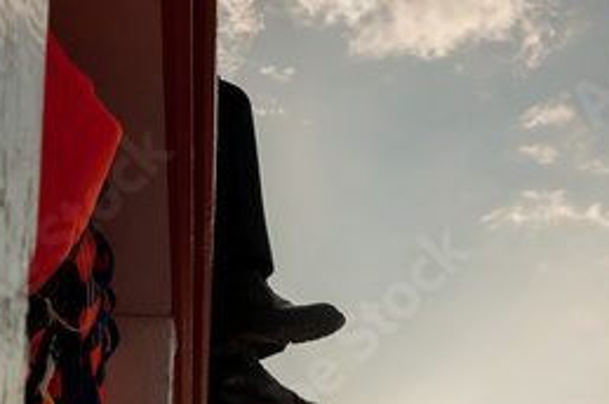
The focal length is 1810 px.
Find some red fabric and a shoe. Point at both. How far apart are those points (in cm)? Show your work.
Red fabric: pixel (69, 160), depth ≈ 239.1 cm
Shoe: pixel (269, 315), depth ≈ 374.1 cm
Difference in the image plane ≈ 25.2 cm
Depth difference = 374.1 - 239.1 = 135.0 cm
Total distance = √(difference in the image plane² + depth difference²) = √(25.2² + 135.0²) = 137.3 cm
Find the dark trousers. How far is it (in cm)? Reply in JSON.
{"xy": [238, 196], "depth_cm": 375.7}
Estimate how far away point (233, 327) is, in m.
3.851
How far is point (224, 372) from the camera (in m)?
4.096
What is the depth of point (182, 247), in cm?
324.1
